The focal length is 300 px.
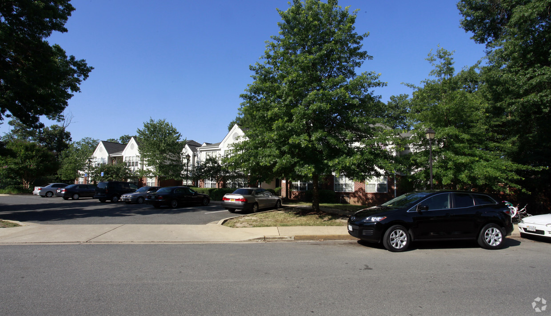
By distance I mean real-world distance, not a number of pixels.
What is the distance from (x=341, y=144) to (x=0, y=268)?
33.7 feet

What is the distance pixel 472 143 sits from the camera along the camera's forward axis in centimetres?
1396

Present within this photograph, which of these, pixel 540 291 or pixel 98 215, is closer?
pixel 540 291

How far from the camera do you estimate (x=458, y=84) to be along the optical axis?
54.9ft

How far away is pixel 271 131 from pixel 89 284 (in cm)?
908

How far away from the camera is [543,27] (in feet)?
46.8

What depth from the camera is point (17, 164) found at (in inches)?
1453

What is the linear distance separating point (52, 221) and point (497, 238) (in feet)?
51.8

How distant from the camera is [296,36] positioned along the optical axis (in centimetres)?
1343

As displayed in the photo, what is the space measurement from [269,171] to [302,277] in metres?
8.80

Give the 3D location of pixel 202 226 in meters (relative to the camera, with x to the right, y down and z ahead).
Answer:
(-2.83, 2.64, 11.68)

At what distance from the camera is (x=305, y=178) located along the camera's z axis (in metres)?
13.1

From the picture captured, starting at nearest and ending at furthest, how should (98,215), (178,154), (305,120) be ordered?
(305,120) → (98,215) → (178,154)

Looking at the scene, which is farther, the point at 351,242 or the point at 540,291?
the point at 351,242

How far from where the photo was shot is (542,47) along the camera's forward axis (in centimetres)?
1434

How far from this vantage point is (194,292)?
4645 millimetres

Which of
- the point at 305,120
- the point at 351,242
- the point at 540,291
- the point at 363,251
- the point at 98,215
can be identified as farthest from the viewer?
the point at 98,215

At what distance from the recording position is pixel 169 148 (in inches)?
1291

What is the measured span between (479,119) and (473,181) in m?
3.28

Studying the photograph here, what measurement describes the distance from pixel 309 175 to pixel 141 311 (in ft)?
28.0

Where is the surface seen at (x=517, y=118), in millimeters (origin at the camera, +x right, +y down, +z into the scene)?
(12717, -2087, 15852)

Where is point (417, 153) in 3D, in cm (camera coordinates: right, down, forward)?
(672, -22, 1430)

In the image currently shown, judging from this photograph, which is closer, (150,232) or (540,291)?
(540,291)
